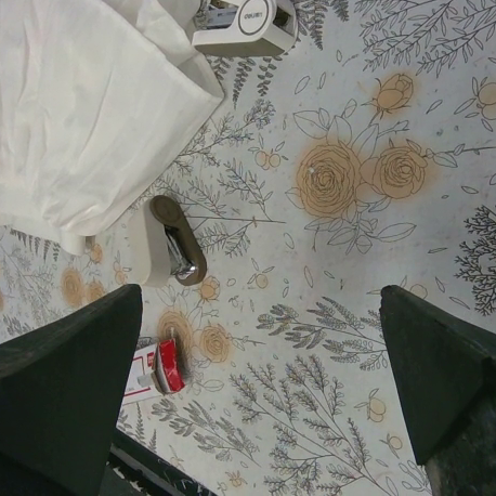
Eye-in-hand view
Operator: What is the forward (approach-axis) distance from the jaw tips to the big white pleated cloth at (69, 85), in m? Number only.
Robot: 0.208
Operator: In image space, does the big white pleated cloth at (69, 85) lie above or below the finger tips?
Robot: Above.
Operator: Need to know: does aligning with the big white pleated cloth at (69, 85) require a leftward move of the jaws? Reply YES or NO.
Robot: YES.
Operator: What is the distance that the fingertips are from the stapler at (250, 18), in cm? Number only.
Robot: 16.0
